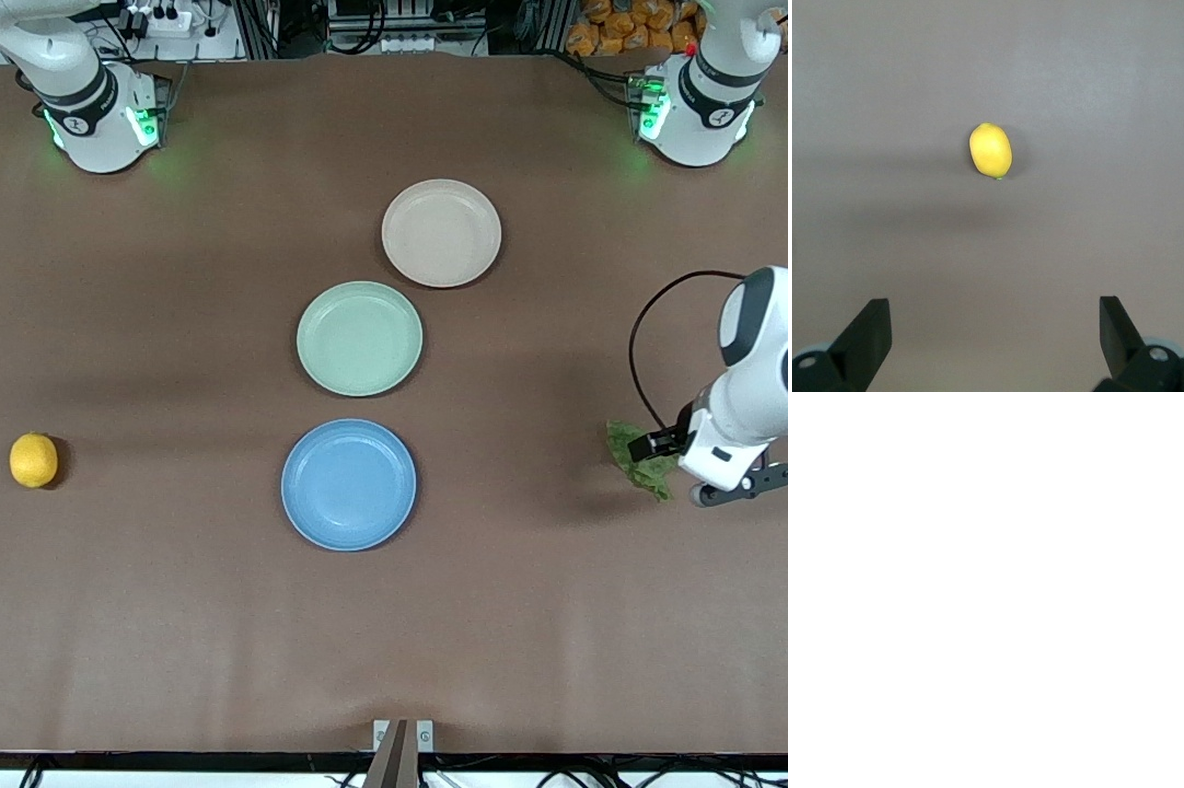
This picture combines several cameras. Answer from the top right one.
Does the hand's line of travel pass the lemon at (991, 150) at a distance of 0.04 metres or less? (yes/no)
no
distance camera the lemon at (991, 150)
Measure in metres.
0.534 metres
